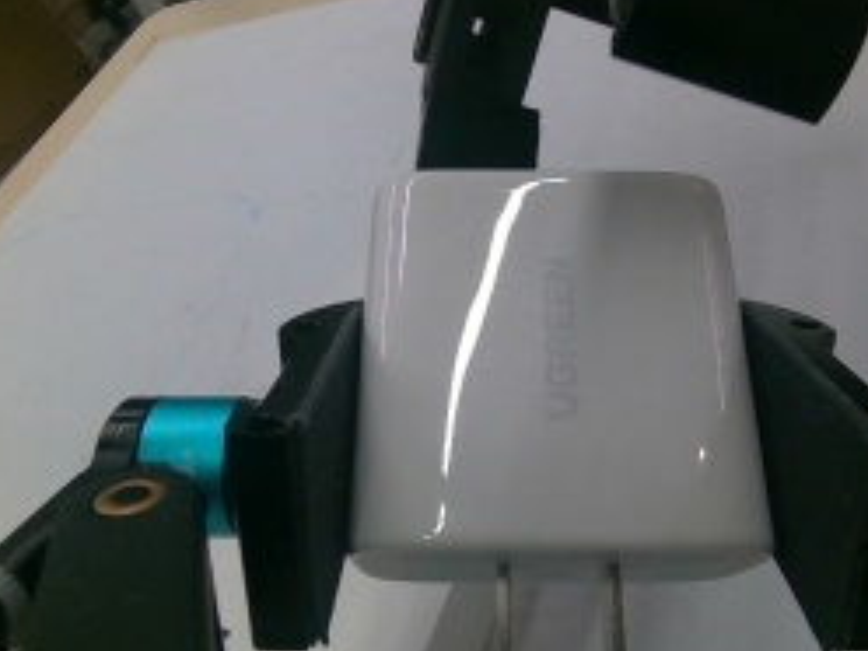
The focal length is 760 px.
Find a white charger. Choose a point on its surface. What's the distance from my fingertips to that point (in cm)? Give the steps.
Where the fingertips would meet: pixel (544, 403), depth ≈ 11.4 cm
White charger: pixel (558, 463), depth ≈ 7.4 cm
Forward = object depth - fingertip depth = 7.4 - 11.4 = -4.0 cm
Right of the fingertips ≈ -0.2 cm
Down from the fingertips ≈ 0.3 cm
Total distance = √(forward² + right² + down²) = √((-4.0)² + (-0.2)² + 0.3²) = 4.0 cm
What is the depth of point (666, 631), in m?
0.184
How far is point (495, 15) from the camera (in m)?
0.154
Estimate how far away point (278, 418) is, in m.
0.063
